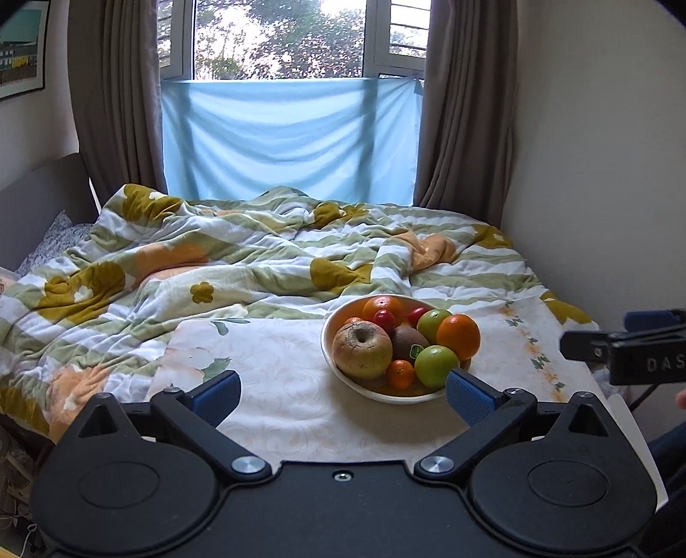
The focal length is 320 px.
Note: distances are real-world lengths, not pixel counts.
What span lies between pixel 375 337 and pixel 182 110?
1559 millimetres

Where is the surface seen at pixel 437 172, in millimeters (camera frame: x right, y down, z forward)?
(450, -607, 1394)

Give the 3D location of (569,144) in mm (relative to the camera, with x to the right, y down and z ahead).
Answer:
(829, -571, 848)

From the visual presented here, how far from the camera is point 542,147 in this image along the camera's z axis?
100.9 cm

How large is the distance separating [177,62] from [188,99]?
22.8cm

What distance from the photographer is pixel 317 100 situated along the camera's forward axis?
1.31 metres

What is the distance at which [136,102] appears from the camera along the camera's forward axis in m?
1.01

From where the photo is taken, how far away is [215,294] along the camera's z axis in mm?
789

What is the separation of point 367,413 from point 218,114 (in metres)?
1.53

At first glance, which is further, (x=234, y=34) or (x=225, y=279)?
(x=234, y=34)

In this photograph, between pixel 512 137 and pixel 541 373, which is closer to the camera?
pixel 541 373

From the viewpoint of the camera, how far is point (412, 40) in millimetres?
1158

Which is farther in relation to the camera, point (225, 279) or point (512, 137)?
point (512, 137)

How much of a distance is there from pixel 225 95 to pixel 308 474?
65.08 inches

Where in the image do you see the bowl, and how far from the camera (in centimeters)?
[339, 374], 36.0 centimeters

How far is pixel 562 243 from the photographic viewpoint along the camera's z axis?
98.2cm

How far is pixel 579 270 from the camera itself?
89.7 cm

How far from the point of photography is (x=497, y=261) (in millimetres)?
1018
